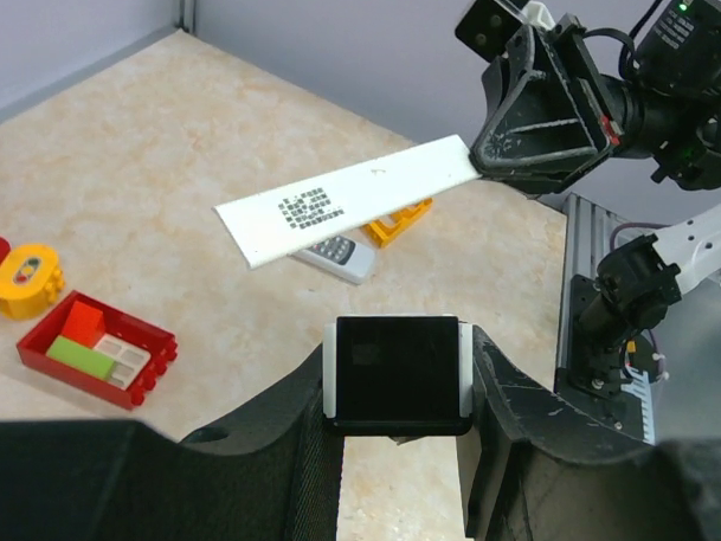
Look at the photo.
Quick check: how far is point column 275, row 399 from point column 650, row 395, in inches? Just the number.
25.6
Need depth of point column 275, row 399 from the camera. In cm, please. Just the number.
9.7
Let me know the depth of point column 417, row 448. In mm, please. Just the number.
489
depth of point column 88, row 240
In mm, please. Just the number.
544
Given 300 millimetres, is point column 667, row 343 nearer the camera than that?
no
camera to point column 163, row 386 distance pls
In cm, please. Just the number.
46.5
